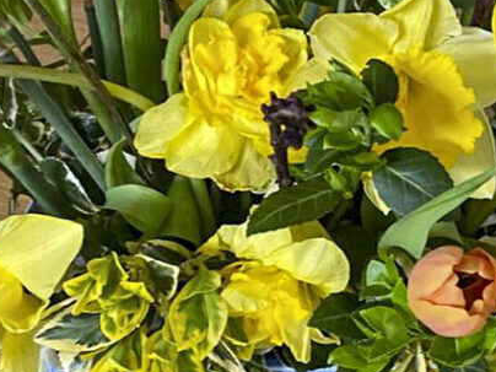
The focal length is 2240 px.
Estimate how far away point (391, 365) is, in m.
0.966
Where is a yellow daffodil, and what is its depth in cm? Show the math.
Location: (429, 75)
Endpoints: (341, 12), (494, 144)
Span in the image = √((494 − 341)² + (144 − 12)²) = 202 px
Real span ≈ 8.4 cm
Depth = focal length × real span ÷ span in the image = 2240 × 8.4 ÷ 202 = 93.1 cm
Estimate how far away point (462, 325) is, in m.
0.916
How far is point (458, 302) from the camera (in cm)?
91.3
